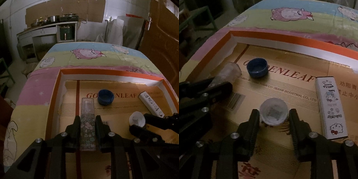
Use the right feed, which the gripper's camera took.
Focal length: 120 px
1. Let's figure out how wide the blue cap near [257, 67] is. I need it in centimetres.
3.0 cm
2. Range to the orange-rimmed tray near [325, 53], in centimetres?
16.1 cm
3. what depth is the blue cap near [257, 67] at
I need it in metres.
0.171 m
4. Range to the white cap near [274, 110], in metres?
0.120 m
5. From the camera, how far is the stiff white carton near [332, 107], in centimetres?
11.3 cm
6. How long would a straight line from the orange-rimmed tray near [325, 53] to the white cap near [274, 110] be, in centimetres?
11.0 cm
